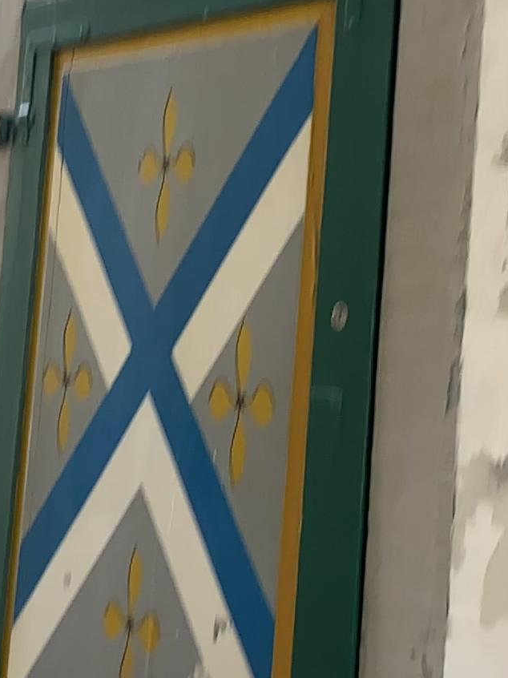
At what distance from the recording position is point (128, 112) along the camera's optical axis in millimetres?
2301

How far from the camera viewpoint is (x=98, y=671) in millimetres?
2195

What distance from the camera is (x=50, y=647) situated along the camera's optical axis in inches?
90.6

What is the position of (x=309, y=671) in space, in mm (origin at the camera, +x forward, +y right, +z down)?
(1884, 79, 478)

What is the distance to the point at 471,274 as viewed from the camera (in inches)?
68.5

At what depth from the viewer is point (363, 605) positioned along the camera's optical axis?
5.98 ft

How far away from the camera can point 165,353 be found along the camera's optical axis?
216 centimetres

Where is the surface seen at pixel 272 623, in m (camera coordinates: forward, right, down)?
(1.94, 0.03, 0.42)

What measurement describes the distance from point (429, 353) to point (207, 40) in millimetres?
725

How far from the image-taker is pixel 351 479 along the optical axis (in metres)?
1.85

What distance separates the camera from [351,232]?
6.20ft

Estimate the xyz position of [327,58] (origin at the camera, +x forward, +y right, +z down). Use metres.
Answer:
(1.95, 0.11, -0.43)

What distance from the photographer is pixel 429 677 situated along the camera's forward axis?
174 cm
